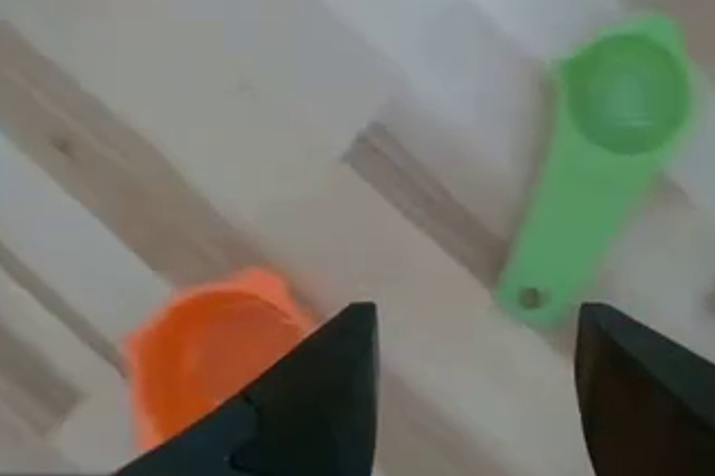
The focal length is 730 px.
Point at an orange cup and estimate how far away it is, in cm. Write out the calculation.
Pixel: (231, 327)
Opposite edges: (135, 400), (285, 284)
Size in the image = √((285 − 135)² + (400 − 284)²) = 190 px
Physical size ≈ 7.2 cm
Distance = focal length × physical size / size in the image = 730 × 7.2 / 190 = 27.7 cm
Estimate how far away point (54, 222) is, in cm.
31.4
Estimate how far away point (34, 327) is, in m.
0.315
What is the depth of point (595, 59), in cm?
29.4
